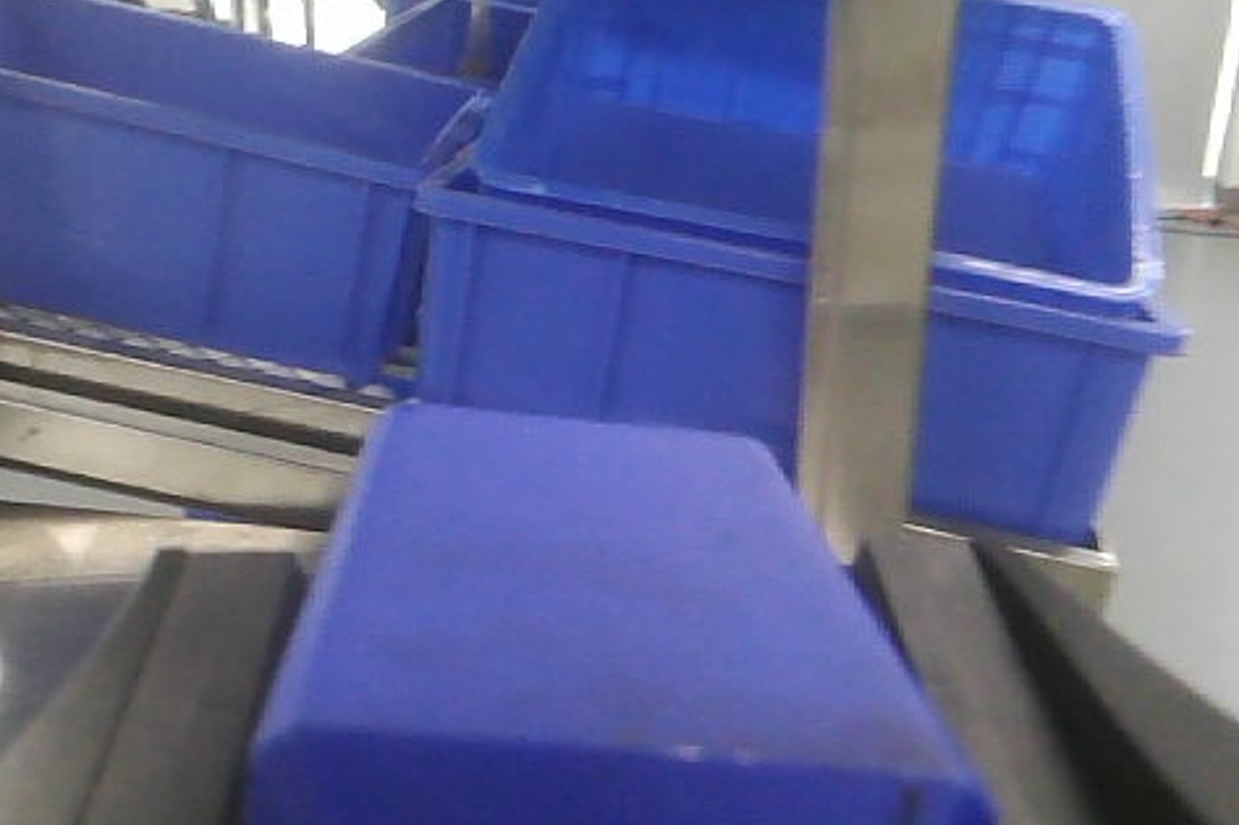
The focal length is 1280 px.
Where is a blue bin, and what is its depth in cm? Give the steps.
Position in the image: (593, 703)
Edges: (276, 678), (912, 678)
Apparent span = 912 - 276 = 636 px
Physical span ≈ 3.8 cm
Distance = focal length · physical span / apparent span = 1280 · 3.8 / 636 = 7.6 cm
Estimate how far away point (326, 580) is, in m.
0.088
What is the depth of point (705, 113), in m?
1.047
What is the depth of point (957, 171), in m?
1.016
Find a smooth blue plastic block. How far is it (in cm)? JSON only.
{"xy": [150, 171], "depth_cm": 86.1}
